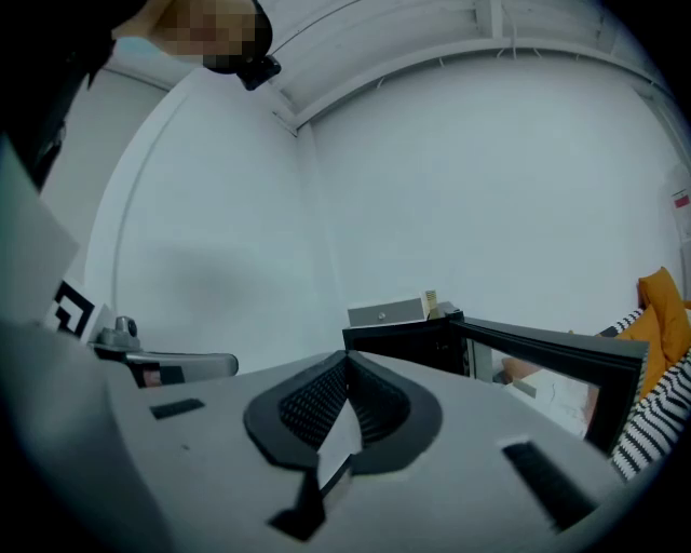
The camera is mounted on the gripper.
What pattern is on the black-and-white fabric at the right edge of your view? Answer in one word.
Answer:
Striped
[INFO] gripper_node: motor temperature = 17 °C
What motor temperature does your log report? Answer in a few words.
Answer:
17 °C
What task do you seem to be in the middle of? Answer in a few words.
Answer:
Opening or closing a black appliance's door
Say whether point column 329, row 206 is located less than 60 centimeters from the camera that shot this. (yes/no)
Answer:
no
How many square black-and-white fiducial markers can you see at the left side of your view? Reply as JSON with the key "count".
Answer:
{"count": 1}
